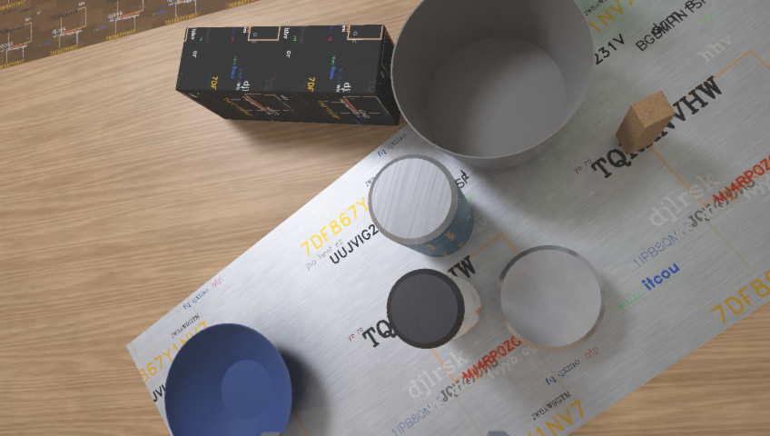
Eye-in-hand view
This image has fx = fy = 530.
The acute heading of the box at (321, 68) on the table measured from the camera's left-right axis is 7°.
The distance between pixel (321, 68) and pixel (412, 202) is 15.8 cm.
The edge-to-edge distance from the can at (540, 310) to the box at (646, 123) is 9.8 cm.
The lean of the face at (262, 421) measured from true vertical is 53°.
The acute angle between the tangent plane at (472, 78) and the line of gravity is 90°.
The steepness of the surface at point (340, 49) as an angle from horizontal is 0°.
